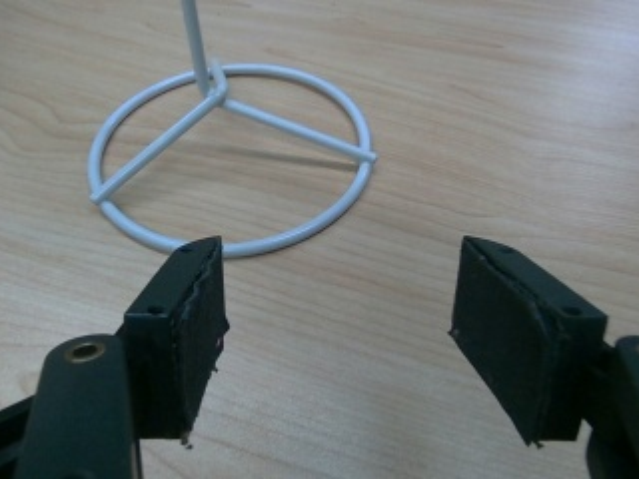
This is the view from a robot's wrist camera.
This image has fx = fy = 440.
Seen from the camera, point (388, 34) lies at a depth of 28.6 centimeters.
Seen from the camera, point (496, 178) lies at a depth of 20.4 centimeters.
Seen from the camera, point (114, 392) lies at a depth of 5.6 centimeters.
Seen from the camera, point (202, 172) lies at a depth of 20.2 centimeters.
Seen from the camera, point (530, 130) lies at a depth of 22.7 centimeters.
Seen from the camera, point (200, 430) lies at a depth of 13.2 centimeters.
